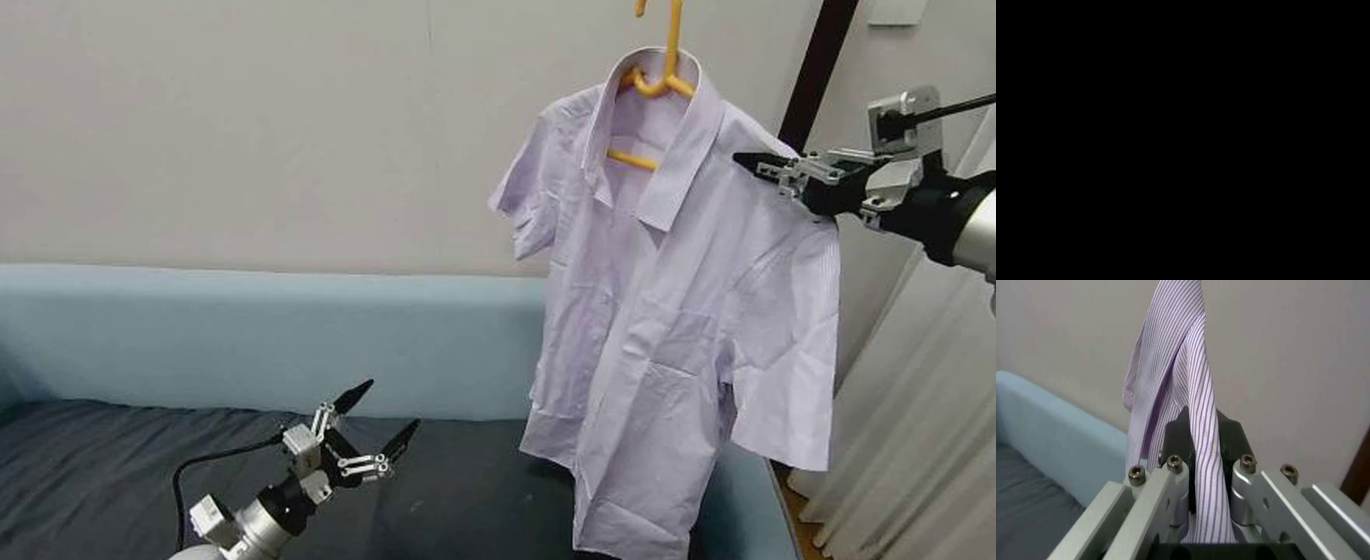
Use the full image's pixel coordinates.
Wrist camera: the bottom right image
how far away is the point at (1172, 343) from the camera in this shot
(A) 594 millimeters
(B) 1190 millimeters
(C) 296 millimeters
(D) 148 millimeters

(D)

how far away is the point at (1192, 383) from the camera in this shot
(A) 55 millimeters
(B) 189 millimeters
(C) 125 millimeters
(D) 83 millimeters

(C)

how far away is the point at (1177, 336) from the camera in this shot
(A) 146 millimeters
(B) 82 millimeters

(A)

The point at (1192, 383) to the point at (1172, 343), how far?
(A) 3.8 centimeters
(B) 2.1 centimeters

(A)

